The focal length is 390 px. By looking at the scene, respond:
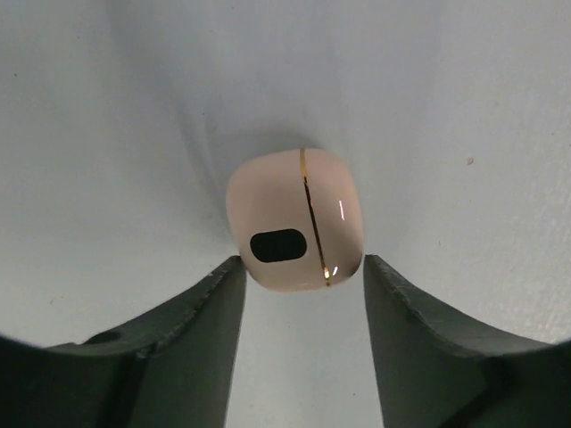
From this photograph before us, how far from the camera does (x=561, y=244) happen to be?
0.495 feet

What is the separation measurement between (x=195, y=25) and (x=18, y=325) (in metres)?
0.16

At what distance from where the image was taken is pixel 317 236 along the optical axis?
12.9cm

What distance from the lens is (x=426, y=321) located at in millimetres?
83

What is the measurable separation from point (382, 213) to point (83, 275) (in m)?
0.13

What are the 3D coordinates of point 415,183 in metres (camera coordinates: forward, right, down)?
(0.141, 0.049, -0.012)

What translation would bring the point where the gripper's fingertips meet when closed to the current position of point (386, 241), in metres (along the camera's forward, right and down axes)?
(0.005, 0.034, -0.008)

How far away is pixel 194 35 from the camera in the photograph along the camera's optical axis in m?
0.12

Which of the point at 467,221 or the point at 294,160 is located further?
the point at 467,221

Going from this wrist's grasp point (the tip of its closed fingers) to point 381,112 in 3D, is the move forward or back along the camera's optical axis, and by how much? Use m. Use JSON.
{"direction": "back", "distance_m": 0.020}

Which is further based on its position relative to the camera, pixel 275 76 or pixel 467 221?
pixel 467 221

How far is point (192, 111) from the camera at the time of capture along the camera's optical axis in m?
0.13

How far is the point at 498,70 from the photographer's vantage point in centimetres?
12.0

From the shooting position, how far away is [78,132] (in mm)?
139

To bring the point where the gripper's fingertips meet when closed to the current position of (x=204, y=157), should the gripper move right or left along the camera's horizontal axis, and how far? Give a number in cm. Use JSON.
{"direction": "left", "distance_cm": 3.6}

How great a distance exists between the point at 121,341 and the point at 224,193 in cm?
8.2

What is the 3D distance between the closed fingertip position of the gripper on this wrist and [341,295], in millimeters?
32

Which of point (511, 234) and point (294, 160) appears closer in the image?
point (294, 160)

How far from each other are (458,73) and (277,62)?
59 millimetres

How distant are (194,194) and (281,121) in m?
0.04

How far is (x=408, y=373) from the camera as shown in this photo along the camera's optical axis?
78 mm

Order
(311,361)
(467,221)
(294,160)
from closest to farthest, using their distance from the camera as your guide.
(294,160) → (467,221) → (311,361)

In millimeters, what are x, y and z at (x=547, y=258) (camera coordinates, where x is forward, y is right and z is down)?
(154, 110, 19)

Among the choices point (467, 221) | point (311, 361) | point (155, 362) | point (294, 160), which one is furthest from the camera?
point (311, 361)

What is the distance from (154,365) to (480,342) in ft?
0.19

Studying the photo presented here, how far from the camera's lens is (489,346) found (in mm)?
64

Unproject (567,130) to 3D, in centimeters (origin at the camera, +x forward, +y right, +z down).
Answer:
(12.8, 9.9, -2.9)
